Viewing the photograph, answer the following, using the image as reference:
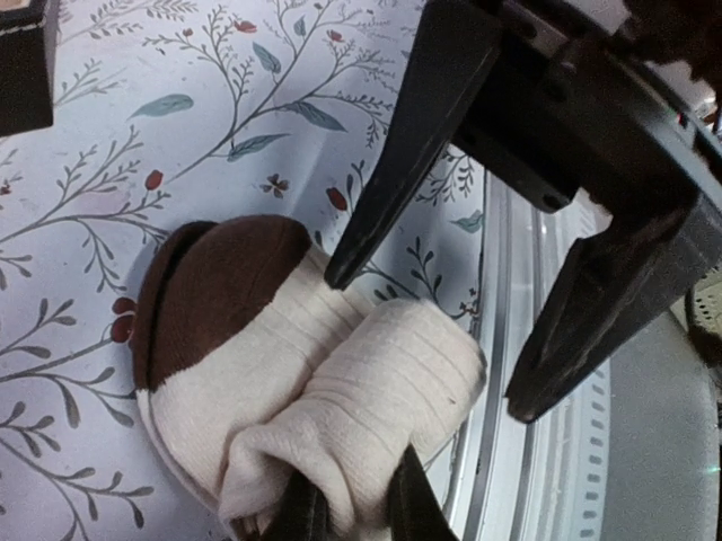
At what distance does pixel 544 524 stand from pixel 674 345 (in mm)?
297

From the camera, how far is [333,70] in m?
0.183

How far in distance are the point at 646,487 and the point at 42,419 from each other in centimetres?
34.4

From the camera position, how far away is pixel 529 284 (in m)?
0.196

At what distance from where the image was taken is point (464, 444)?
0.137 meters

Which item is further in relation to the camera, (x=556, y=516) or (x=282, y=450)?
(x=556, y=516)

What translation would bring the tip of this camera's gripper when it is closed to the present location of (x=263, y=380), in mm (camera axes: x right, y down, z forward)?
(-25, -22, 2)

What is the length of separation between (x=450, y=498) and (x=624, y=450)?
6.25 inches

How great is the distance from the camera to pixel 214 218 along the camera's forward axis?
122 mm

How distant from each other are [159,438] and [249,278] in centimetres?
5.0

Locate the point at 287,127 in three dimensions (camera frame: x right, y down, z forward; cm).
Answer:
(-2.9, -5.7, 15.2)

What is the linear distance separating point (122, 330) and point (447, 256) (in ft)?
0.437

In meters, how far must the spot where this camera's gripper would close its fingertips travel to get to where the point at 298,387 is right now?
0.026

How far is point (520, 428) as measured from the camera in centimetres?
15.4

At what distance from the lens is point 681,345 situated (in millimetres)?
324

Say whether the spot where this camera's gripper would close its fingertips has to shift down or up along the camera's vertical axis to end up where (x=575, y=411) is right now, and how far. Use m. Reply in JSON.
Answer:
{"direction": "down", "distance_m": 0.029}

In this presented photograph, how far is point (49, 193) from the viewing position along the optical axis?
9.4 centimetres

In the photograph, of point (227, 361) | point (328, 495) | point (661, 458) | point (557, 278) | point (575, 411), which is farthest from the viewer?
point (661, 458)

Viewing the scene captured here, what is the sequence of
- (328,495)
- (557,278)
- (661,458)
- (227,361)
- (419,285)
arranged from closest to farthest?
1. (328,495)
2. (227,361)
3. (557,278)
4. (419,285)
5. (661,458)

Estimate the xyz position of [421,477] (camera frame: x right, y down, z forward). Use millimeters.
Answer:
(14, 45, 73)

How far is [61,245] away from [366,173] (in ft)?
0.402

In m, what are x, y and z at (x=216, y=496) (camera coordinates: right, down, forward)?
(-0.035, 0.057, 0.078)

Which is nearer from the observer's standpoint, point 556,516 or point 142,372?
point 142,372

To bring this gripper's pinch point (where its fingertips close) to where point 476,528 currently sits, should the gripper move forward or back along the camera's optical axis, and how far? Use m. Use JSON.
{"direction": "forward", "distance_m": 0.031}

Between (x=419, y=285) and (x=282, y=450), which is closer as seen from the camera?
(x=282, y=450)

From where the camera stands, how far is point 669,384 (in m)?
0.266

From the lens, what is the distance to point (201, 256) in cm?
9.7
